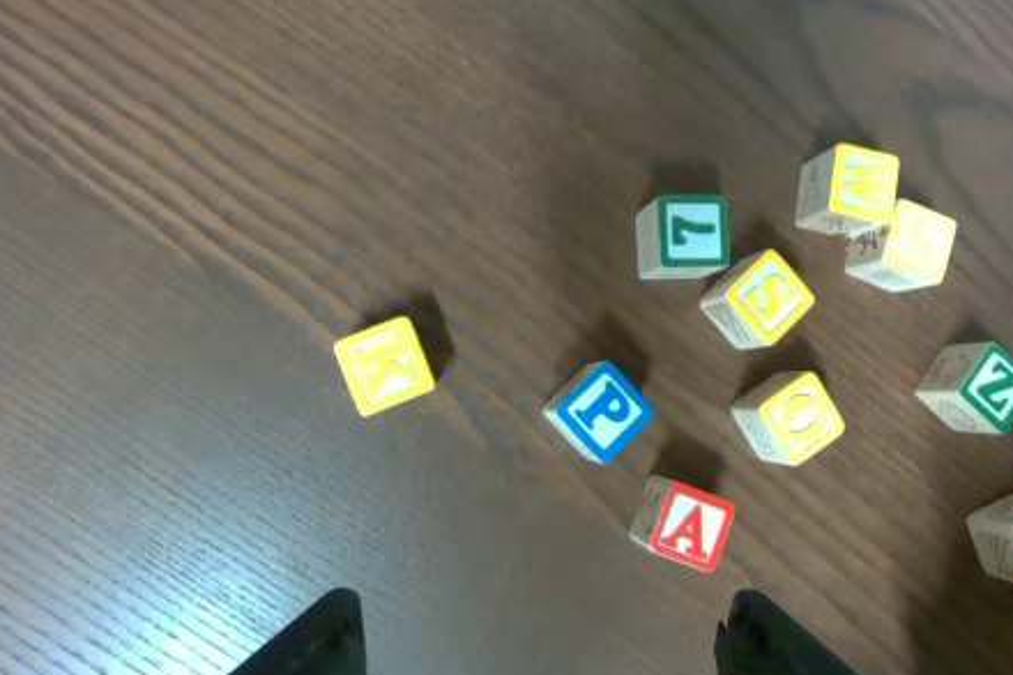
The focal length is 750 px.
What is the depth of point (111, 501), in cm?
29.2
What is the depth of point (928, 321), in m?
0.35
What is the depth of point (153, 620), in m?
0.29
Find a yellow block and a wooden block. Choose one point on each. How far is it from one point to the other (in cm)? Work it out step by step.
Yellow block: pixel (381, 355), depth ~ 28.1 cm
Wooden block: pixel (786, 413), depth ~ 30.7 cm
Difference in the image plane ~ 16.3 cm
Depth difference = 30.7 - 28.1 = 2.6 cm
Total distance = sqrt(difference in the image plane**2 + depth difference**2) = sqrt(16.3**2 + 2.6**2) = 16.5 cm
